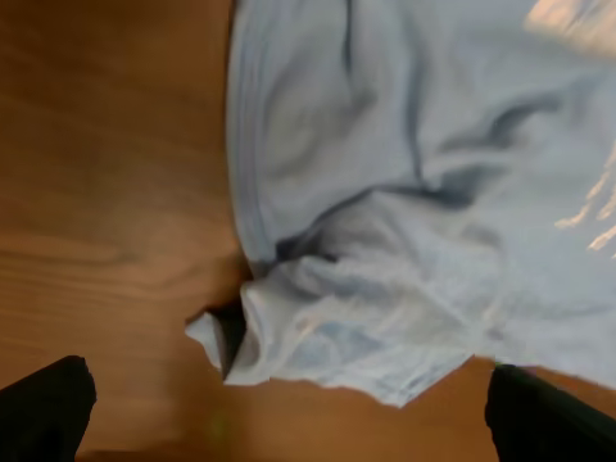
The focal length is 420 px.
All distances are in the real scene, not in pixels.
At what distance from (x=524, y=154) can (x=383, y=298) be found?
11.1 cm

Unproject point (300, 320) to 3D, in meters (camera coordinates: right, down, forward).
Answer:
(-0.004, 0.046, 0.215)

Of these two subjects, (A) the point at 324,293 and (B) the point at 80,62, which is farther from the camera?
(A) the point at 324,293

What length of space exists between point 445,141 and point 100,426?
0.960 ft

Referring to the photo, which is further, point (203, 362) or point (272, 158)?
point (203, 362)

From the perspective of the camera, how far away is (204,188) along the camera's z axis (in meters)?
0.20

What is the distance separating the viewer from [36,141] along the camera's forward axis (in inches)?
7.08

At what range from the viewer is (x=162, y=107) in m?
0.18

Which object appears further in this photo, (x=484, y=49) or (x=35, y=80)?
(x=484, y=49)

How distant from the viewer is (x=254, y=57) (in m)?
0.17

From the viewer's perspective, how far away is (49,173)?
18.8cm

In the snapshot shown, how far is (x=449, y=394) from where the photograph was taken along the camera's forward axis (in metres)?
0.32

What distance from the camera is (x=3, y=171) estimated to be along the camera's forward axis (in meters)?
0.18

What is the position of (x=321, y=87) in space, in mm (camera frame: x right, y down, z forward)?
(6, -64, 186)

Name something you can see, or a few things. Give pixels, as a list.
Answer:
- bunched sleeve (327,320)

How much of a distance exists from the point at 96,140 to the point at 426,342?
0.23 meters

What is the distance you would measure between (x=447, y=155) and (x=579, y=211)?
95 mm

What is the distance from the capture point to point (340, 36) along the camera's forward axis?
17.6cm
